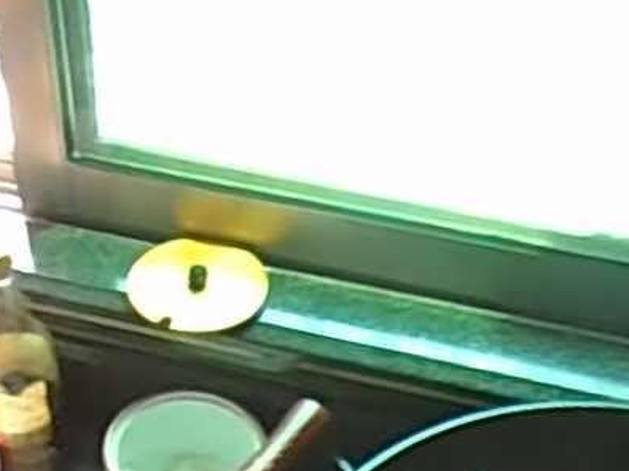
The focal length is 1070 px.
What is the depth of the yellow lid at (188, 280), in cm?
85.0
